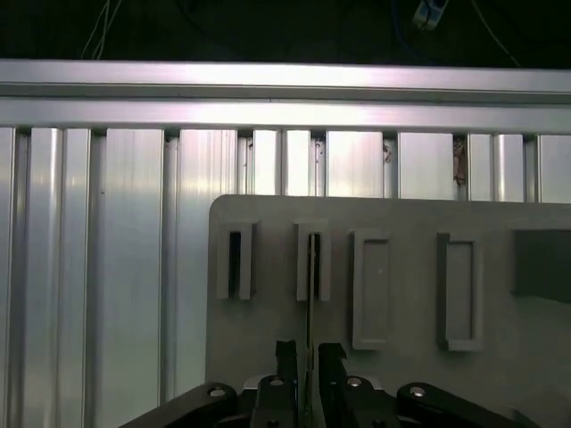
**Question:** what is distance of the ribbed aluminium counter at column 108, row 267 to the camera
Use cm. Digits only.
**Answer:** 18.8

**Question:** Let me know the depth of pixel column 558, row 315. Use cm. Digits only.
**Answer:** 18.6

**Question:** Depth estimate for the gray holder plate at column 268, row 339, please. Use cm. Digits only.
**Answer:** 18.1

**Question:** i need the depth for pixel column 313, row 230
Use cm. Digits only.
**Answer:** 16.3

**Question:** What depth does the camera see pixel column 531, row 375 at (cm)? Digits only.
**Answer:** 18.3

